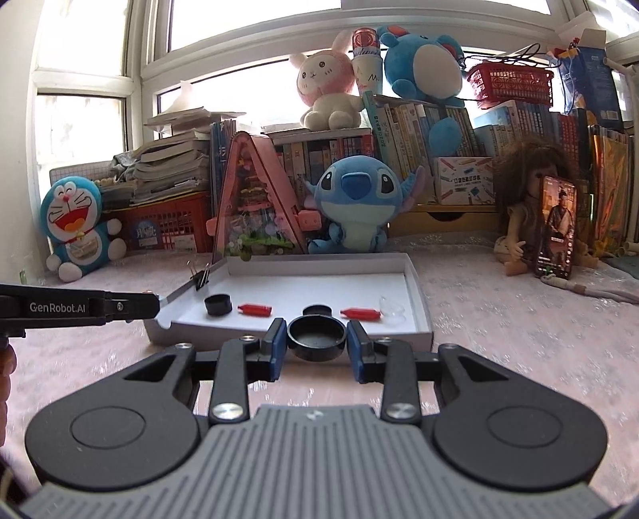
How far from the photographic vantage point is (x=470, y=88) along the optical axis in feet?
1.916

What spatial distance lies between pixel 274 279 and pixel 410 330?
0.788 ft

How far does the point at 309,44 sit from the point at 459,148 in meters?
0.486

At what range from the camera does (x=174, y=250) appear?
2.081 feet

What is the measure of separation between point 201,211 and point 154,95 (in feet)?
1.851

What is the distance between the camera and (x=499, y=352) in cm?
23.5

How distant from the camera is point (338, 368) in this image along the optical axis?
0.814 ft

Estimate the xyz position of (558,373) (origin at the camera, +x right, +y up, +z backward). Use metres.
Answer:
(0.217, -0.107, -0.183)

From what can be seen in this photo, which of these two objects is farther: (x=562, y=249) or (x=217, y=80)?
(x=217, y=80)

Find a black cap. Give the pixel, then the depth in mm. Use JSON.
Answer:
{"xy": [316, 335], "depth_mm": 148}

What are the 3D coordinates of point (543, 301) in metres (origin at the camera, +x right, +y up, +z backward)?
(0.296, -0.061, -0.300)

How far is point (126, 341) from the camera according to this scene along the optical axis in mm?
295

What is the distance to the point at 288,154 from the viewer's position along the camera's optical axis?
603 mm

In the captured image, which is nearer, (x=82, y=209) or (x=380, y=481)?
(x=380, y=481)

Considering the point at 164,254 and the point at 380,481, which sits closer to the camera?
the point at 380,481

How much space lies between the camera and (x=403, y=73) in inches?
20.72

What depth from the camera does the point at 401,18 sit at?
0.566m

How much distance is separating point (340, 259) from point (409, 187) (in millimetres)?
189
